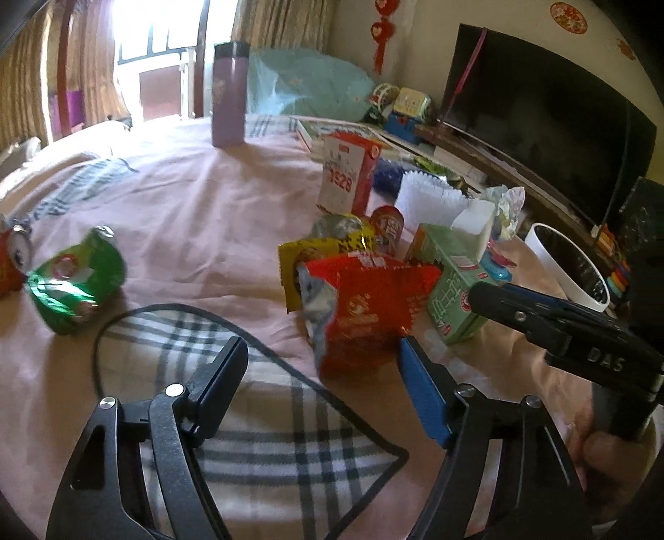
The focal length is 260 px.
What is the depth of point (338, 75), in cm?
138.0
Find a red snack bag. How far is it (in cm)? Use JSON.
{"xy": [360, 300], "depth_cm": 11.7}
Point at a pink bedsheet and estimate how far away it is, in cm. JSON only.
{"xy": [201, 220], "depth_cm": 22.1}
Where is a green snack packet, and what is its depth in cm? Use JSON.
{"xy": [434, 244], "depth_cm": 17.3}
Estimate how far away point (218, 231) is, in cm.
21.3
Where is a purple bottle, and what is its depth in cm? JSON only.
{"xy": [231, 122], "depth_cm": 36.0}
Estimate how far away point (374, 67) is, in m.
1.435
